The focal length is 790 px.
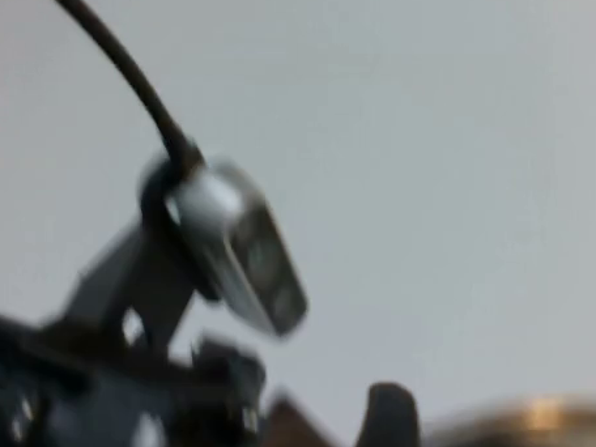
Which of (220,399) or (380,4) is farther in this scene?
(380,4)

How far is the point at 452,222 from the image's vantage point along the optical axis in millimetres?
500

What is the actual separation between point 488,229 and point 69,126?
0.345 metres

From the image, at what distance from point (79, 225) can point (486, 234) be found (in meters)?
0.316

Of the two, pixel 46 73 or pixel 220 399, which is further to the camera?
pixel 46 73

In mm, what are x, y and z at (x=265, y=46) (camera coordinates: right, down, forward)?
(-23, -128, 574)

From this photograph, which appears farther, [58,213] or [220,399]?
[58,213]

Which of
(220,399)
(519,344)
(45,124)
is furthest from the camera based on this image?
(45,124)

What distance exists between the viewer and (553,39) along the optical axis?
1.597 ft

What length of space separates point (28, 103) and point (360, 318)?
33.7 cm

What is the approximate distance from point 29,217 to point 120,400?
1.600ft

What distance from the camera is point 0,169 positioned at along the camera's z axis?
2.173ft

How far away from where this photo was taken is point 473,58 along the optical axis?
1.662 ft

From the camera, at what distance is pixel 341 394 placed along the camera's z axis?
0.512 meters

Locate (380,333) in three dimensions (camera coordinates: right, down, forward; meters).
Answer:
(0.054, 0.072, 0.511)

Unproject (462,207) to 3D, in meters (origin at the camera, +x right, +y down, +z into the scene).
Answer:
(0.104, -0.010, 0.498)

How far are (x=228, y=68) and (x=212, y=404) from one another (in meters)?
0.419

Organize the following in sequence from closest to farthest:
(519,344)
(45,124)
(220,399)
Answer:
(220,399), (519,344), (45,124)

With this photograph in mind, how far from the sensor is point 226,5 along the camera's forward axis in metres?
0.592

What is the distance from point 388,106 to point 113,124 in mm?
225

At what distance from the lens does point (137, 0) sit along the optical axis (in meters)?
0.626

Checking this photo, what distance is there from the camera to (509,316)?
18.80 inches

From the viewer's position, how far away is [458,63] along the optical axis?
1.676 feet
